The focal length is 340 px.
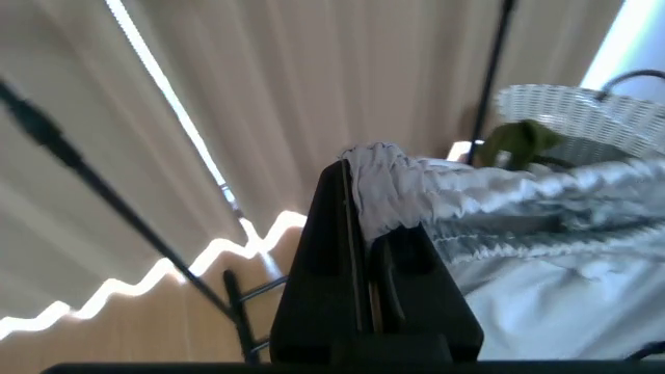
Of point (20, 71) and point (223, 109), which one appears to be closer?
point (20, 71)

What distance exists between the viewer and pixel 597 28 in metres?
1.094

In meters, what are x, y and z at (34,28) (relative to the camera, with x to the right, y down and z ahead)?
(-0.503, -0.268, 0.587)

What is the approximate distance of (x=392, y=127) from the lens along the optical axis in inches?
41.14

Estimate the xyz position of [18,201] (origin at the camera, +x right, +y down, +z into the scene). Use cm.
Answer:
(-71.1, 3.7, 78.1)

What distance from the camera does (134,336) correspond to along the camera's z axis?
1.045 m

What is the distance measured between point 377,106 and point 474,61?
0.312 metres

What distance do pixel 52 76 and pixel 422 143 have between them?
0.986 m

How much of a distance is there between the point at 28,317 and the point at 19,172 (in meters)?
0.630

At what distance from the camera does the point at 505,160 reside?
696mm

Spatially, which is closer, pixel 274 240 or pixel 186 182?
pixel 186 182

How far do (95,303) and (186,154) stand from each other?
0.700 m

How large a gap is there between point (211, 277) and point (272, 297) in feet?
0.747

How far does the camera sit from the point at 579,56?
1157 mm

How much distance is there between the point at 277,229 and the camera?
1.196m

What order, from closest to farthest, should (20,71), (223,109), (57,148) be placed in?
(57,148) < (20,71) < (223,109)

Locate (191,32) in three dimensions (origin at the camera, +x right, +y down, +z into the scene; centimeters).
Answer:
(-27.0, -30.2, 67.5)

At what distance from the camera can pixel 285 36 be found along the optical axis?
739 millimetres

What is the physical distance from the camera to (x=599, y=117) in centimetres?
83.1

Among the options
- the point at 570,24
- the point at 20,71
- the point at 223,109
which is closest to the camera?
the point at 20,71

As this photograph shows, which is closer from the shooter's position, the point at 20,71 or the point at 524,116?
the point at 20,71

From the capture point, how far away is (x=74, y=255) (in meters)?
0.975

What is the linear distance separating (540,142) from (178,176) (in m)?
0.851
